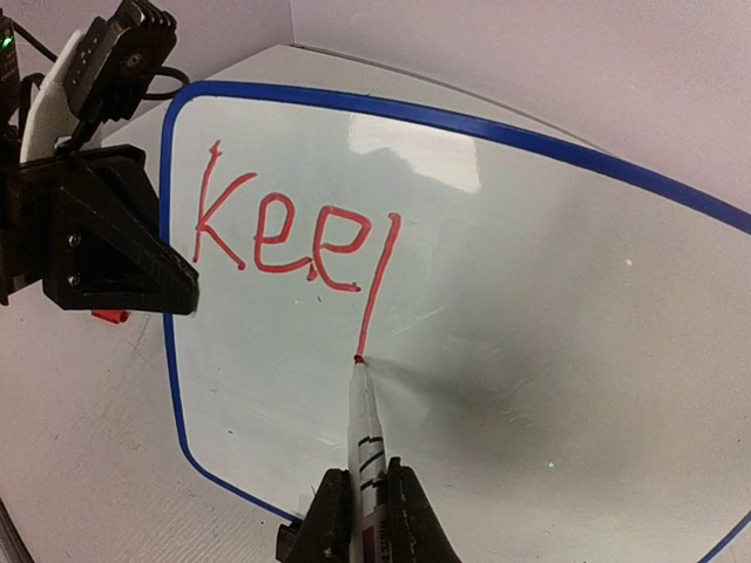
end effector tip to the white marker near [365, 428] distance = 0.7 in.
